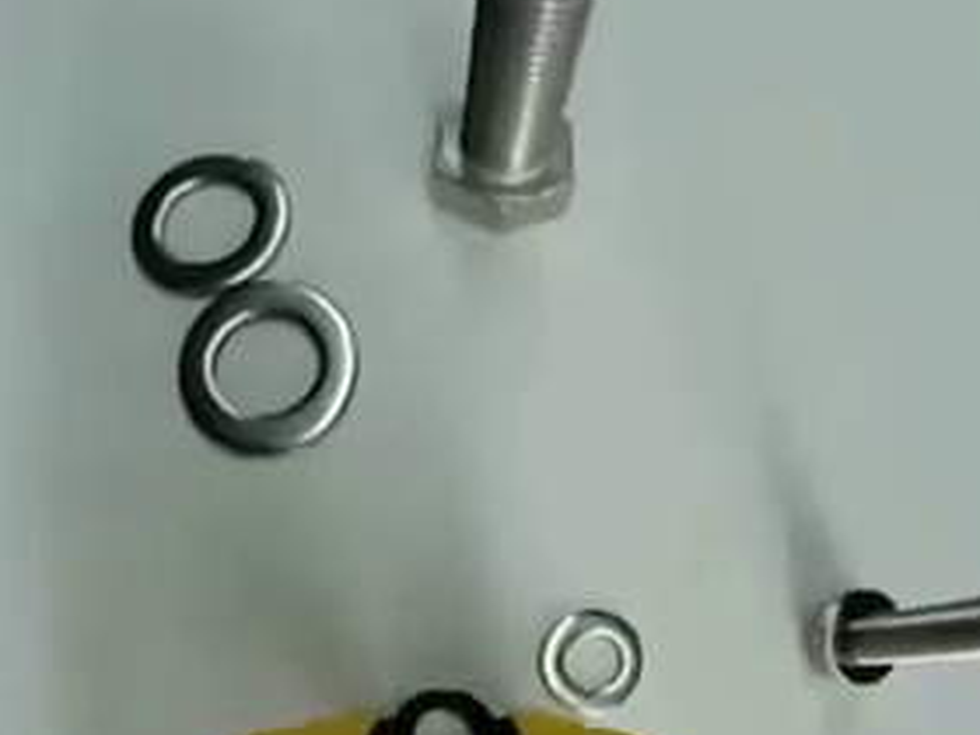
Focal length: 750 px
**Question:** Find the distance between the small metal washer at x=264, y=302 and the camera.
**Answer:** About 149mm.

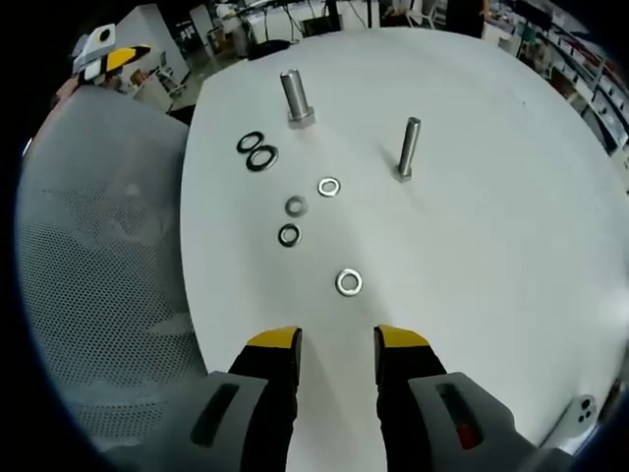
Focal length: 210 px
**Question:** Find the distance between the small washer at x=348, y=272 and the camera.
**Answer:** About 143mm.

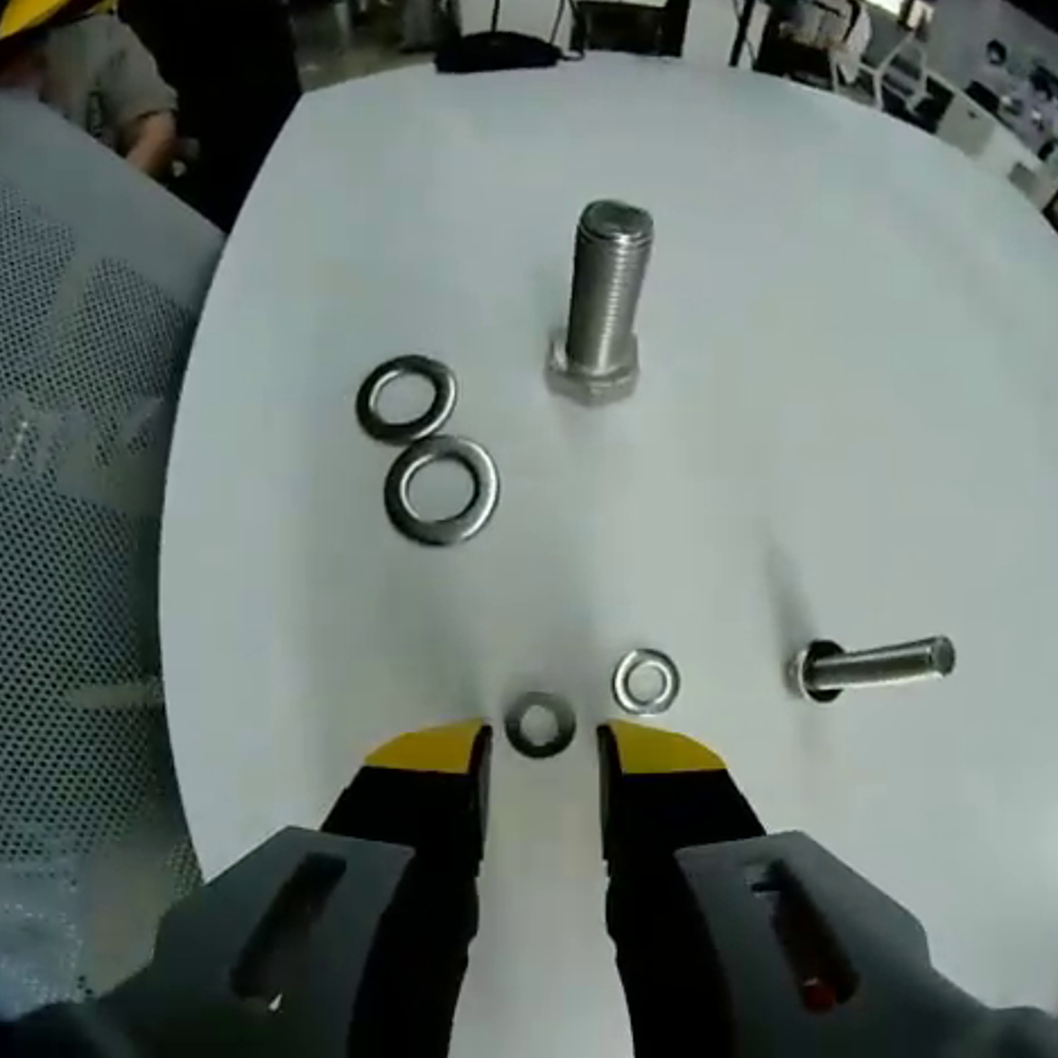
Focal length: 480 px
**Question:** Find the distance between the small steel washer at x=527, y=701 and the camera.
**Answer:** About 125mm.

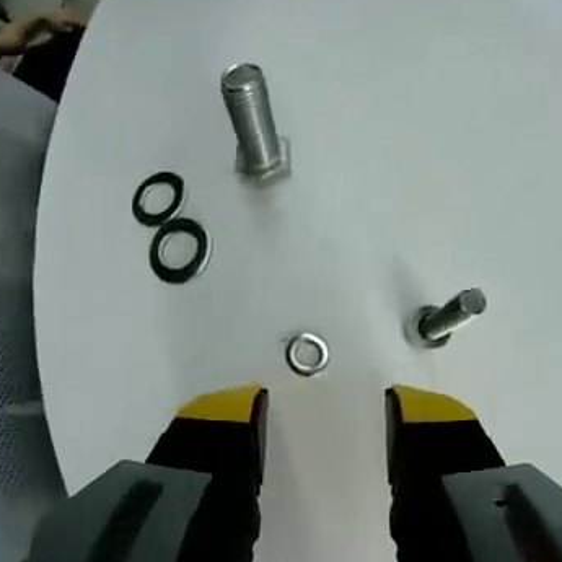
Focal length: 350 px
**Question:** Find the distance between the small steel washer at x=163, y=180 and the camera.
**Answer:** About 190mm.

